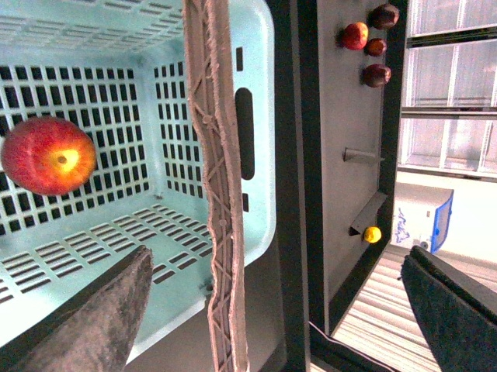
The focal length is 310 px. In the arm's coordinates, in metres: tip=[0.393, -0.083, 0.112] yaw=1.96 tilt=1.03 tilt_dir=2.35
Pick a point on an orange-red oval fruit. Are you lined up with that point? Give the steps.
Orange-red oval fruit: pixel (49, 155)
Spot straight below the gripper: left of the picture
Gap right in the picture ≈ 0.062 m
Gap up in the picture ≈ 0.011 m
Picture right, in the arm's axes = (cos(yaw), sin(yaw)) = (cos(1.96), sin(1.96)) = (-0.379, 0.925)
Picture up, in the arm's axes = (-sin(yaw), cos(yaw)) = (-0.925, -0.379)
Move = gap right * picture right + gap up * picture up = 0.062 * (-0.379, 0.925) + 0.011 * (-0.925, -0.379) = (-0.034, 0.053) m
Goal = tip + move = (0.393, -0.083) + (-0.034, 0.053) = (0.359, -0.030) m
Length of the move = sqrt((-0.034)^2 + 0.053^2) = 0.063 m
Lined up (within 0.02 m)? 0.063 >= 0.02, so no
